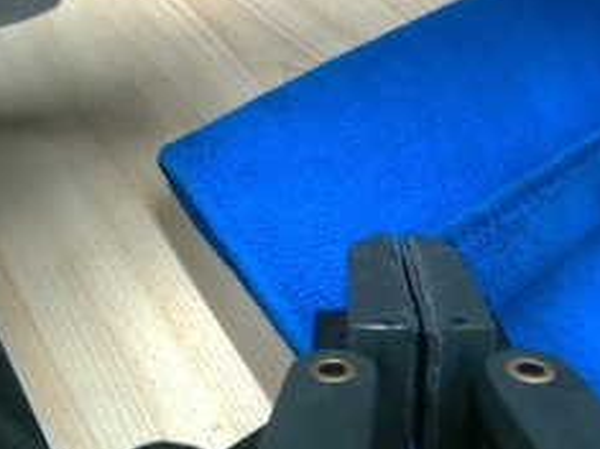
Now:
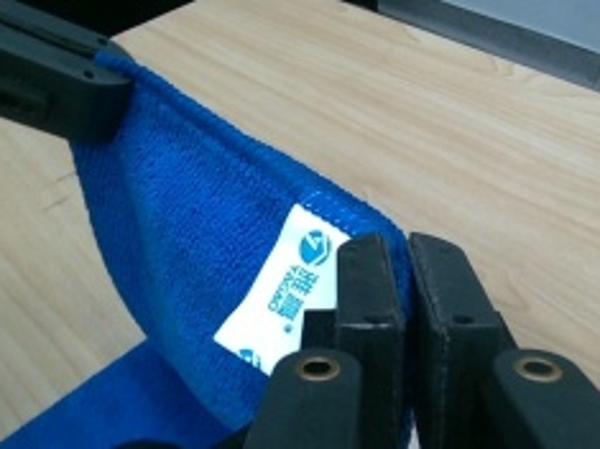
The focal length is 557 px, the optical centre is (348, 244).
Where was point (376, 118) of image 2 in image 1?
out of view
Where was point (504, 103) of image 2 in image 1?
out of view
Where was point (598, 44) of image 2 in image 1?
out of view
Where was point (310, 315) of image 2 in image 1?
on the gripper
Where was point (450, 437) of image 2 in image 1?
on the gripper
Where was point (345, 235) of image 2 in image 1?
moved
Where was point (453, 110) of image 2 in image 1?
out of view
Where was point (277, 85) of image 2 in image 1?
out of view
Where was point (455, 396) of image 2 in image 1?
on the gripper
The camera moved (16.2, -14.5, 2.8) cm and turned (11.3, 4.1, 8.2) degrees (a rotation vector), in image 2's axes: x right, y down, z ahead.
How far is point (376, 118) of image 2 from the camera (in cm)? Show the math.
Same point in image 1: out of view, so can't triangulate
Estimated depth ≈ 36.8 cm
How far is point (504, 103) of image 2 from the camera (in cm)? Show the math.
Same point in image 1: out of view, so can't triangulate
Estimated depth ≈ 37.1 cm
